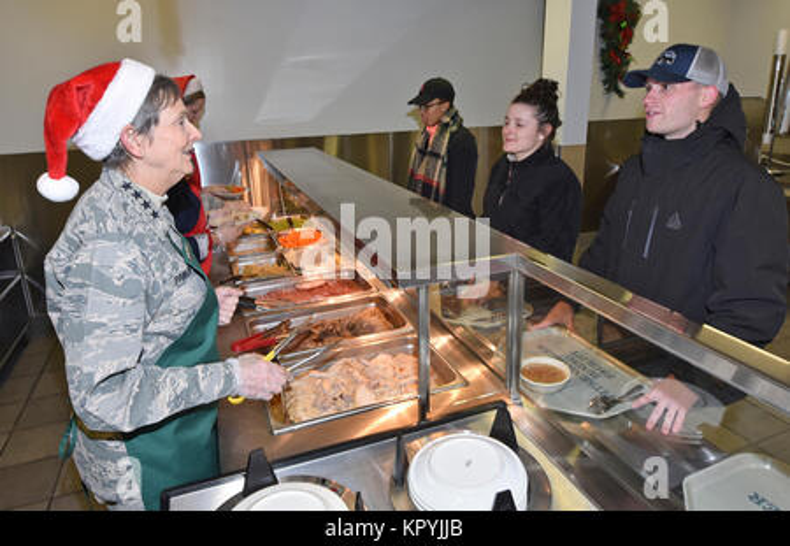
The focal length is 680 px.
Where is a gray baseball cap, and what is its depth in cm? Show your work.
Location: (683, 69)
Endpoints: (625, 74), (725, 67)
Span in the image = sqrt((725 - 625)^2 + (74 - 67)^2) = 100 px
Physical span: about 28.0 cm
Depth = focal length * physical span / span in the image = 680 * 28.0 / 100 = 190.4 cm
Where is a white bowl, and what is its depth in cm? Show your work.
Location: (466, 474)
Endpoints: (408, 476), (525, 471)
Span in the image = sqrt((525 - 408)^2 + (476 - 471)^2) = 117 px
Physical span: about 21.6 cm
Depth = focal length * physical span / span in the image = 680 * 21.6 / 117 = 125.5 cm
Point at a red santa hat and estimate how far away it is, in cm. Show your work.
Location: (90, 118)
Endpoints: (37, 188), (134, 60)
Span in the image = sqrt((134 - 37)^2 + (188 - 60)^2) = 161 px
Physical span: about 34.1 cm
Depth = focal length * physical span / span in the image = 680 * 34.1 / 161 = 144.0 cm
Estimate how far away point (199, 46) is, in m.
4.441
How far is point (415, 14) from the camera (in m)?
4.959
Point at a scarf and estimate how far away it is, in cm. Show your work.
Location: (432, 158)
Endpoints: (422, 193), (450, 107)
Span in the image = sqrt((450 - 422)^2 + (193 - 107)^2) = 90 px
Physical span: about 50.4 cm
Depth = focal length * physical span / span in the image = 680 * 50.4 / 90 = 380.8 cm
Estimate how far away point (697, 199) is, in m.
1.872
